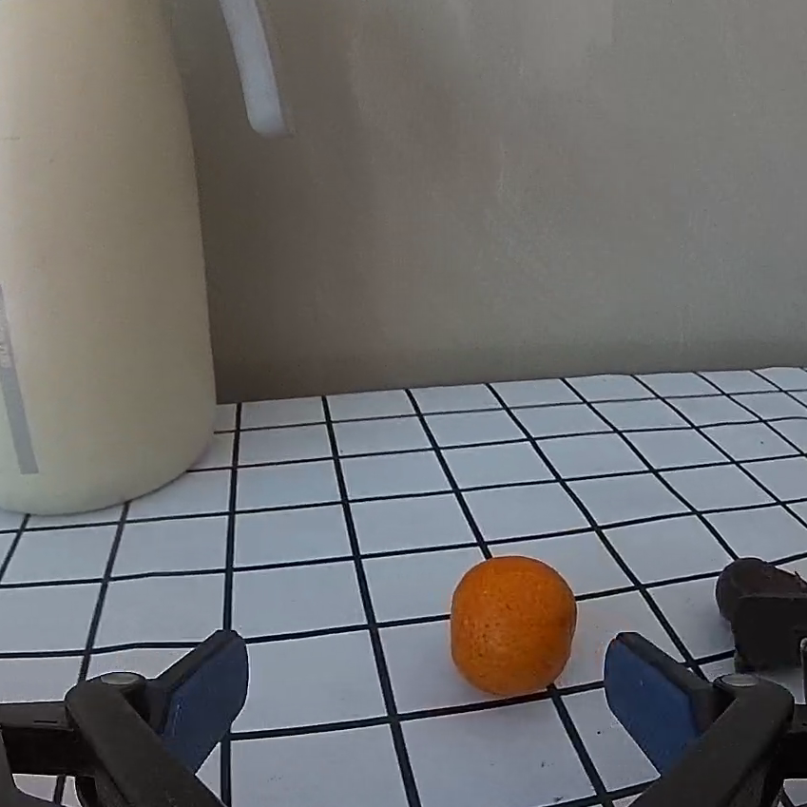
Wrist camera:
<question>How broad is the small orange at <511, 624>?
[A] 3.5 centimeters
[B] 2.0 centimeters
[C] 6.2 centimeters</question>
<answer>[A]</answer>
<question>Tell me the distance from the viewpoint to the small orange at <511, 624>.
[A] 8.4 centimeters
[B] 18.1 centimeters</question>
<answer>[B]</answer>
